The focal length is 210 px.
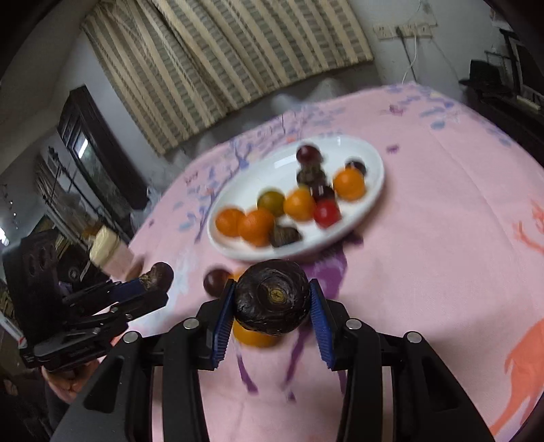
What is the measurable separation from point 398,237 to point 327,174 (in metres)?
0.157

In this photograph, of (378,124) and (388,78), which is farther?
(388,78)

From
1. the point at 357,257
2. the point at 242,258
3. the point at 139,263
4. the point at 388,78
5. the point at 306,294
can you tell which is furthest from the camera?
the point at 388,78

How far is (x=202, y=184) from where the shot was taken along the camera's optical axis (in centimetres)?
53.8

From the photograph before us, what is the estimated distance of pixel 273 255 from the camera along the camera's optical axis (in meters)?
0.190

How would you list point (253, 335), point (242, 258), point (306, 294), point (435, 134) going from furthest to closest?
point (435, 134) → point (242, 258) → point (253, 335) → point (306, 294)

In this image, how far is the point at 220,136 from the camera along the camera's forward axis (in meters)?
1.161

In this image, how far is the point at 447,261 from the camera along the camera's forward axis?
0.131 m

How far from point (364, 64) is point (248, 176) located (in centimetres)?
94.7

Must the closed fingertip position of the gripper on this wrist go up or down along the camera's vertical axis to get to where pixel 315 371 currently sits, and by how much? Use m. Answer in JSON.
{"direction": "down", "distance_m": 0.071}

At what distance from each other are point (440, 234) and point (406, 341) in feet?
0.464

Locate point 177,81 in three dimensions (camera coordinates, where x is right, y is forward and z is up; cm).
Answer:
(-51.0, 81.1, 79.5)

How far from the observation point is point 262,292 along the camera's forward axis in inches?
4.21

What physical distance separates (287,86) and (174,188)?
77.2cm

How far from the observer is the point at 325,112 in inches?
20.26

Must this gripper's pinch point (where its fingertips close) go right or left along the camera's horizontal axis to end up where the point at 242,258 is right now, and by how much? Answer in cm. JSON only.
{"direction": "left", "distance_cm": 3.3}

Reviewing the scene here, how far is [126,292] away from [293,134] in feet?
1.558

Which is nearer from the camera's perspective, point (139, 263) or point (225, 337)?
point (225, 337)

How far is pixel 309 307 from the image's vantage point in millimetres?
109

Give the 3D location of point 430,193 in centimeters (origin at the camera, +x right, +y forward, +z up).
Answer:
(17.4, 18.1, 4.2)

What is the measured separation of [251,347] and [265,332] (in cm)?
8.7

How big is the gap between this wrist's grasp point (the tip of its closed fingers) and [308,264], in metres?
0.085

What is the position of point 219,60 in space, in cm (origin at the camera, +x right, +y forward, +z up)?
(-25.6, 71.6, 80.6)

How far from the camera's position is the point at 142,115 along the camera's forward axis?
1.032 meters

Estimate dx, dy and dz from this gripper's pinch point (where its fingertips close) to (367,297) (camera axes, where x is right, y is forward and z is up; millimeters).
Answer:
(76, 25, -18)

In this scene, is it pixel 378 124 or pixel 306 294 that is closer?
pixel 306 294

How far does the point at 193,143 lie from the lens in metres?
1.218
